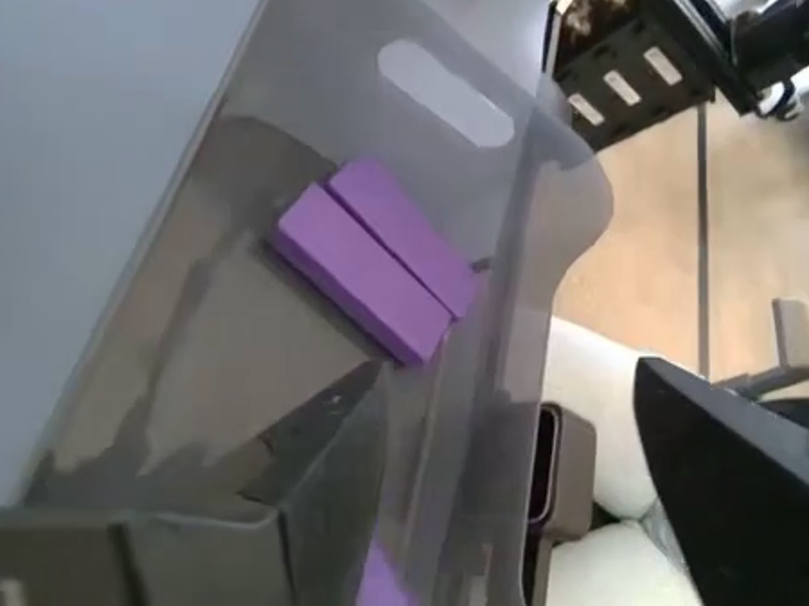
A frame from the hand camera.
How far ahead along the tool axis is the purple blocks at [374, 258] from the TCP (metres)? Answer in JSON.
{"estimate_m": 0.113}

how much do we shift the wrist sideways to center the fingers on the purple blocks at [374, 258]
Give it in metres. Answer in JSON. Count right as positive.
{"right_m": -0.041}

